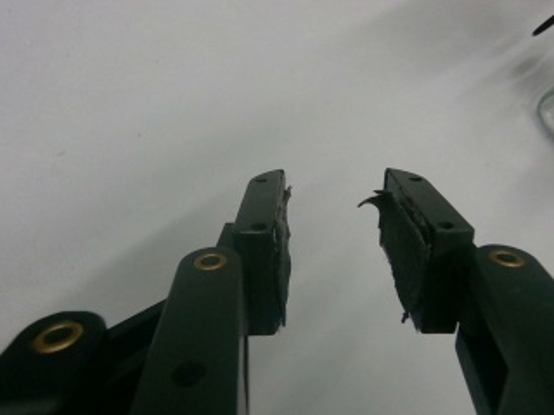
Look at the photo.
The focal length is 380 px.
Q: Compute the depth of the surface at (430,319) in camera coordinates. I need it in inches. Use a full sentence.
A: The camera is separated from the surface at (430,319) by 3.2 in.
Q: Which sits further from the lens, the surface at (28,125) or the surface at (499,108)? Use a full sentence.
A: Of the pair the surface at (499,108) and the surface at (28,125), the one farther out is the surface at (499,108).
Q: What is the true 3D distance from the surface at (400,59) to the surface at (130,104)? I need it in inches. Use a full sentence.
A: The distance from the surface at (400,59) to the surface at (130,104) is 5.7 in.
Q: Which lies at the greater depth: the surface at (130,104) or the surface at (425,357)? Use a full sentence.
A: Of the pair the surface at (130,104) and the surface at (425,357), the one farther out is the surface at (130,104).
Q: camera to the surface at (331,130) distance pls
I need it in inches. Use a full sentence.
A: From the lens, the surface at (331,130) is about 7.1 in away.
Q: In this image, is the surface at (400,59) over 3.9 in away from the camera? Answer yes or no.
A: yes
